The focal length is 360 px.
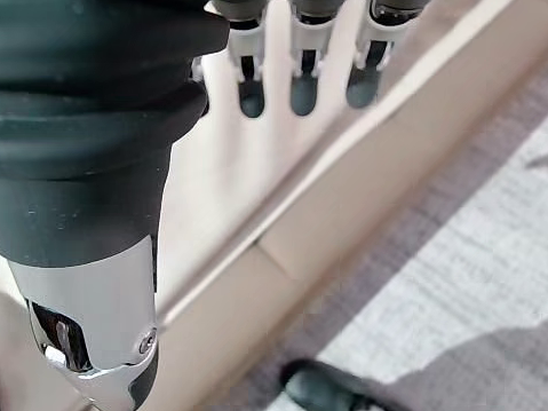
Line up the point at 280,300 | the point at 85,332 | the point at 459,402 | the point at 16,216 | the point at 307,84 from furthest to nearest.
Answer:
the point at 459,402 > the point at 280,300 > the point at 307,84 > the point at 85,332 > the point at 16,216

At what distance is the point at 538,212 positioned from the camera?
0.59 meters

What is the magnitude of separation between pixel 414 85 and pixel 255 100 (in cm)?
26.1

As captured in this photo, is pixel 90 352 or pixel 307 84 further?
pixel 307 84

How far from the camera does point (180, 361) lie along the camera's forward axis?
347 mm

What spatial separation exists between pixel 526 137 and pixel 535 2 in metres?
0.28

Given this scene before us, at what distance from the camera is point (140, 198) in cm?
7.3

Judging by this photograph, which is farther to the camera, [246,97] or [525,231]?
[525,231]

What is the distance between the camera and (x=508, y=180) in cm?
61.5

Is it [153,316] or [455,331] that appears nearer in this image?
[153,316]

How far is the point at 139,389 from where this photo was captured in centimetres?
13.3

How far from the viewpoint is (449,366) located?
1.747ft

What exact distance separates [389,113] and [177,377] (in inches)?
13.49

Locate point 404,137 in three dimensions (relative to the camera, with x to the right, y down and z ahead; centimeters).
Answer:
(13.6, -7.1, 38.8)

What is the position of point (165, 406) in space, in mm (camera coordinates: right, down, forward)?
(-106, 196, 345)

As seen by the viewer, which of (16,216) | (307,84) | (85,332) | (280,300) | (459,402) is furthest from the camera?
(459,402)

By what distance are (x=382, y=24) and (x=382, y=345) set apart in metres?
0.51

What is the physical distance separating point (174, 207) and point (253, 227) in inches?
3.60

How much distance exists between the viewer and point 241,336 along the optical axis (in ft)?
1.17

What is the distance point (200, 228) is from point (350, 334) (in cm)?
36.9

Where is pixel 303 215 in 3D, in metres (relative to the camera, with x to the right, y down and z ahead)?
(0.030, 0.011, 0.370)

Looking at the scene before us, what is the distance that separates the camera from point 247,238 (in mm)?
355

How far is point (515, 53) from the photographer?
1.349 feet
